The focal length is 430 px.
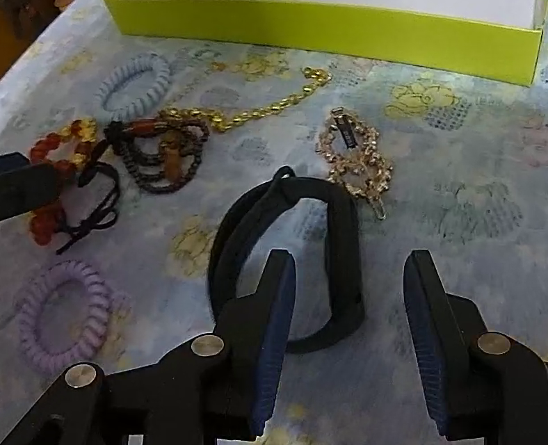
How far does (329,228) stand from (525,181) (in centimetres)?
8.0

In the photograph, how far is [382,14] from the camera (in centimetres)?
16.9

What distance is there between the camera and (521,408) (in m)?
0.06

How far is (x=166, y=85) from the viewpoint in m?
0.23

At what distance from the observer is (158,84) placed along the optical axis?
0.23 meters

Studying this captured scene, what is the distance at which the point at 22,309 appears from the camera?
18.2cm

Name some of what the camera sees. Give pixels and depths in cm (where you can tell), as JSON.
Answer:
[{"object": "gold ornament", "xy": [357, 156], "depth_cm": 17.2}, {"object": "black band", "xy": [343, 258]}]

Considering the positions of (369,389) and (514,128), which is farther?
(514,128)

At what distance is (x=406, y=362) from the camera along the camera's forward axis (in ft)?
0.43

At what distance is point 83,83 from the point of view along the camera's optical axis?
0.868ft

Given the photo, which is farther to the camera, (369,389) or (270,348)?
(369,389)

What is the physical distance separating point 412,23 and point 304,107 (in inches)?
2.49

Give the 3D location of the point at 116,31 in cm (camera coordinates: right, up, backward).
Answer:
(-12.6, 13.8, -28.9)

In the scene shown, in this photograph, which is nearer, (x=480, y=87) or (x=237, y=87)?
(x=480, y=87)

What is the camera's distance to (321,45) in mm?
205

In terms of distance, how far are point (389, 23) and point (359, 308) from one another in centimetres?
12.5

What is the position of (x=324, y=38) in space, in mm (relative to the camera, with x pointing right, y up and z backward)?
(24, 92, -200)

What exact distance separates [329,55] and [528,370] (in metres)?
0.18
